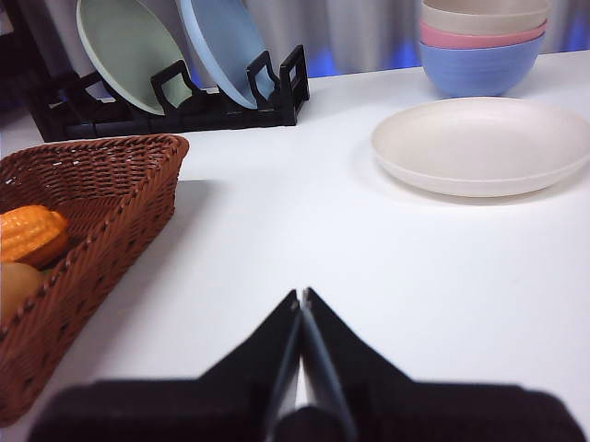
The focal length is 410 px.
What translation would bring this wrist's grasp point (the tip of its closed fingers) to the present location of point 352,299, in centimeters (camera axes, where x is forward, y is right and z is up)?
(15.5, 3.3, -2.4)

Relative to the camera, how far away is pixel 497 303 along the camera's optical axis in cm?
25.8

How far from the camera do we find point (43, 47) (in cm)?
80.4

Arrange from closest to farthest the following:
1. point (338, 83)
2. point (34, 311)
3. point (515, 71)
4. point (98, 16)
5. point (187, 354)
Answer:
point (34, 311) → point (187, 354) → point (515, 71) → point (98, 16) → point (338, 83)

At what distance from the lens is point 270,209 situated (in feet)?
1.286

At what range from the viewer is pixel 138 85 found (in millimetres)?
599

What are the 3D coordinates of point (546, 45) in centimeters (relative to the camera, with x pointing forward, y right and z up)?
(67.3, 39.4, 28.2)

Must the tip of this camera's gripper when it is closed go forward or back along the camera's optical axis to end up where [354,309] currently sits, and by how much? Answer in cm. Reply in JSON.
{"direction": "forward", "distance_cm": 14.6}

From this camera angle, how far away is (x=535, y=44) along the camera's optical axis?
47.9cm

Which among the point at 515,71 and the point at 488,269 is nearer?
the point at 488,269

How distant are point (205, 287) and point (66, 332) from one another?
9.1 centimetres

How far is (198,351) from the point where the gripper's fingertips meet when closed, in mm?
160

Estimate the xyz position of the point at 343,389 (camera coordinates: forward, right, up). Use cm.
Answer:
(7.4, 0.7, -3.0)

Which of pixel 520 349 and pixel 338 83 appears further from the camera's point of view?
pixel 338 83

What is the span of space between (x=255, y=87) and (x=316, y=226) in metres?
0.292

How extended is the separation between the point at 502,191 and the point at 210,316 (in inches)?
9.53

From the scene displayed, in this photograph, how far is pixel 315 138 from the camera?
0.521m

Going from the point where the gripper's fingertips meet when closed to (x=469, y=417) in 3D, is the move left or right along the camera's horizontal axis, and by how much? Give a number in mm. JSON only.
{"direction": "right", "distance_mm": 20}

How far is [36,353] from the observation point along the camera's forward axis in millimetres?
236

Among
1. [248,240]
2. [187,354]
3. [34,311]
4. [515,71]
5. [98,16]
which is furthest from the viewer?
[98,16]

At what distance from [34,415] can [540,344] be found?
0.287 m

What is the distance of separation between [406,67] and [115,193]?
0.542m

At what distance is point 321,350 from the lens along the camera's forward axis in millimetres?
92

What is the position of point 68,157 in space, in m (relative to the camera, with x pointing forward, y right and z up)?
(0.421, -0.235, 0.063)

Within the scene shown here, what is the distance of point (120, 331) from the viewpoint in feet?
0.927

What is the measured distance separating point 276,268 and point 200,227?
102mm

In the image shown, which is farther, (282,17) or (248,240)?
(282,17)
